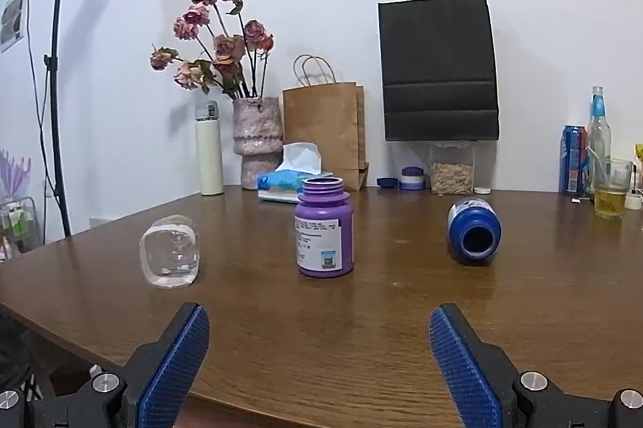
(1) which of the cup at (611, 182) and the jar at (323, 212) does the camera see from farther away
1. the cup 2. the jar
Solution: 1. the cup
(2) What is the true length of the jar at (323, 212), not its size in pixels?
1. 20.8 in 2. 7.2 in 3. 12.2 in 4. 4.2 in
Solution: 4. 4.2 in
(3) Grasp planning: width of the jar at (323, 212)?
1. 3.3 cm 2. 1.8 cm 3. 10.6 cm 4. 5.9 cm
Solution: 4. 5.9 cm
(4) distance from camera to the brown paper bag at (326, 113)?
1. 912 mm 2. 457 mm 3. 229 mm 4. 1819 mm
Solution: 1. 912 mm
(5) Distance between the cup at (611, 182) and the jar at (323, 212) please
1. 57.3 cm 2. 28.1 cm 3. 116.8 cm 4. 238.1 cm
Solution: 1. 57.3 cm
